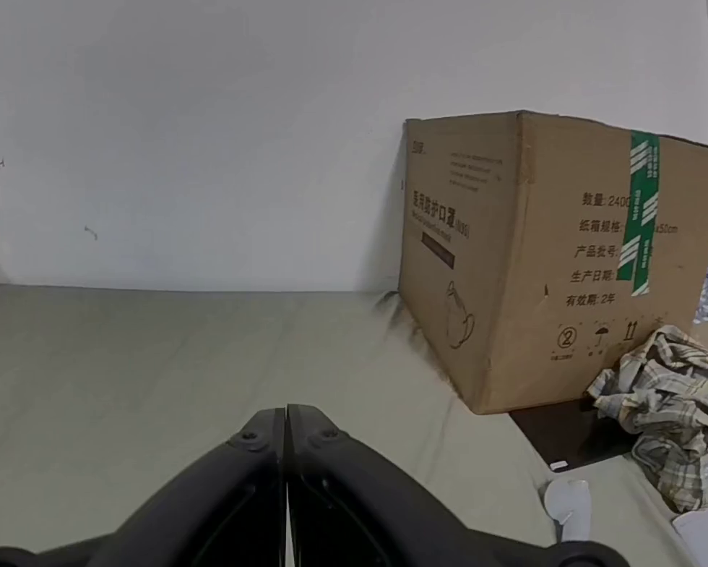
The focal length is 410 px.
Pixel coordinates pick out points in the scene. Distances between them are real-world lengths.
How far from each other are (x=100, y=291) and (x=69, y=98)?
0.581 metres

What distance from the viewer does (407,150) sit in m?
1.104

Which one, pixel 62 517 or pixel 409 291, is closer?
pixel 62 517

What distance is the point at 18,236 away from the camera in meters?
1.003

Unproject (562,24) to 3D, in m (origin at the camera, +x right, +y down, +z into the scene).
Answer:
(0.694, -0.776, 1.026)

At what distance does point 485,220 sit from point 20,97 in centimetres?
130.0

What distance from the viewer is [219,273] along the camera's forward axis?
3.762ft

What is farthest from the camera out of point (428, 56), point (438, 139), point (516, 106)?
point (516, 106)

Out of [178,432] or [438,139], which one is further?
[438,139]

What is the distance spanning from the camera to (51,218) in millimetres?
1006

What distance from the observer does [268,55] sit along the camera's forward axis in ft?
3.132

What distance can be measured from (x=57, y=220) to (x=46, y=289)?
0.222 meters

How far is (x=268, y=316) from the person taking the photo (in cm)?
100.8

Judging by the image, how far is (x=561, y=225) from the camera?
1.909ft

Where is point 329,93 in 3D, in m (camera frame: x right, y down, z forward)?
(-0.057, -0.505, 1.018)

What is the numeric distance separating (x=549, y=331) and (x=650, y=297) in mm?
242

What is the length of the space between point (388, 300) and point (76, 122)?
1039 mm

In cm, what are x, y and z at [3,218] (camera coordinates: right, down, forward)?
(-111.4, -17.9, 97.2)

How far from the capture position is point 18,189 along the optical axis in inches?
37.55

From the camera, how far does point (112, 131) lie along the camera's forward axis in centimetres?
95.2

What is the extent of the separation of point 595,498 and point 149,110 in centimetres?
128.2

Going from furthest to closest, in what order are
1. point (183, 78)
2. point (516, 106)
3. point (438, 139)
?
point (516, 106) > point (183, 78) > point (438, 139)

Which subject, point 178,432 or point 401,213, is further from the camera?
point 401,213
